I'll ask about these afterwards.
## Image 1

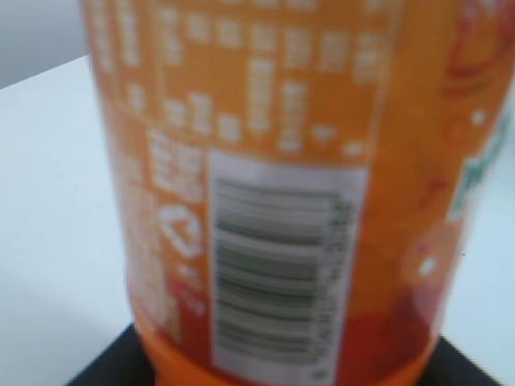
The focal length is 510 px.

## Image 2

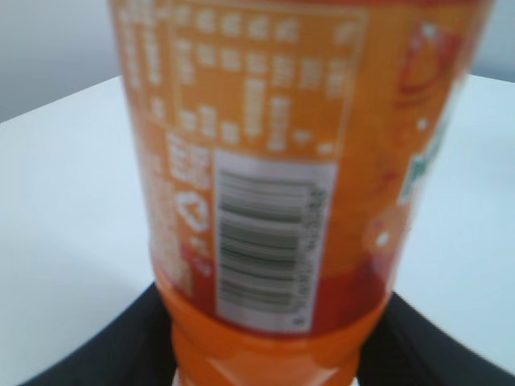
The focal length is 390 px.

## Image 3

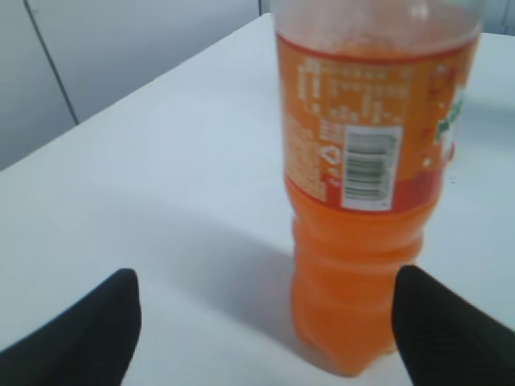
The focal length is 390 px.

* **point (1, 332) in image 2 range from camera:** 7.9 inches
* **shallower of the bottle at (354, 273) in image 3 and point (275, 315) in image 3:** The bottle at (354, 273) in image 3
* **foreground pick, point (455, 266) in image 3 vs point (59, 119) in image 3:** Point (455, 266) in image 3
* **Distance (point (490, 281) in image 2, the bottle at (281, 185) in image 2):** 9.1 inches
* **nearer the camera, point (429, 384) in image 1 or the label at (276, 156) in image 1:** The label at (276, 156) in image 1
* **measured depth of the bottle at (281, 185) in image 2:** 2.0 inches
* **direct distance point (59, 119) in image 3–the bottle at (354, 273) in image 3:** 18.3 inches
